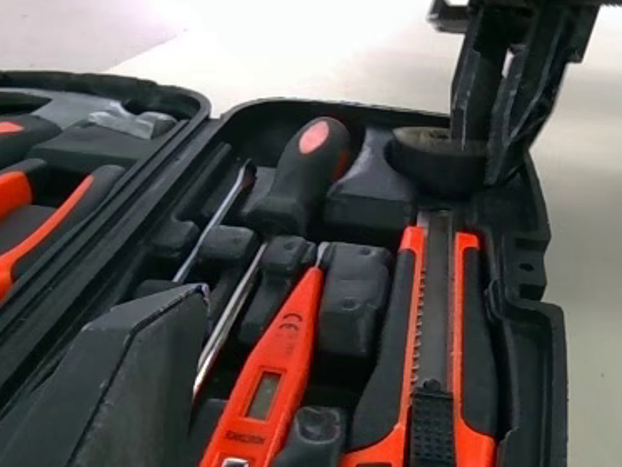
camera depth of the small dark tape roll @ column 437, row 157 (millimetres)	267
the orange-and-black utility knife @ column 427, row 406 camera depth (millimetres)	168
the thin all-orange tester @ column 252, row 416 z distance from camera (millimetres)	166
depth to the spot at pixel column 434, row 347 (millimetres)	188
